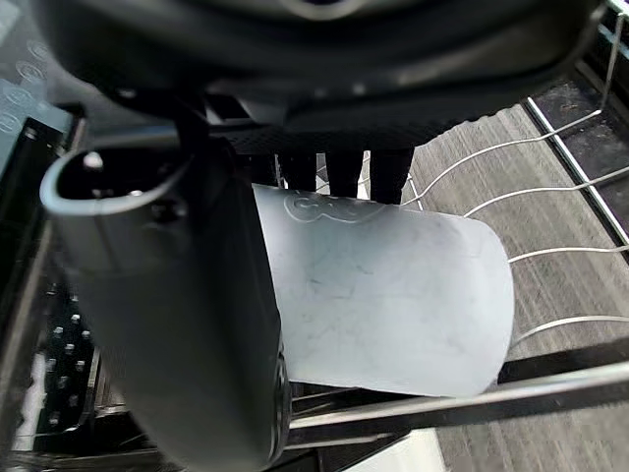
Please tell me the depth of the surface at x=253, y=312 as seen from the camera. (in centimetres)
Answer:
6.1
How do the surface at x=189, y=453 and the white cup at x=393, y=296 compare, which is closer to the camera?
Answer:
surface at x=189, y=453
What depth would a depth sensor at the camera report for the surface at x=165, y=408? (in centimetres)
Answer:
6.0
depth of the surface at x=432, y=21
(in centimetres)
Answer:
3.9
What depth does the camera see the surface at x=547, y=291 at? (in centimetres)
Answer:
51.4
What's the camera's distance to the surface at x=520, y=151? (in centimetres)
Answer:
62.7
How far are the surface at x=252, y=407 and the surface at x=520, y=151 from each other? (in centimetres)
Answer:
74.4
Find the distance between the surface at x=189, y=453 and the white cup at x=393, y=296. (in centimetres)
Answer:
6.4
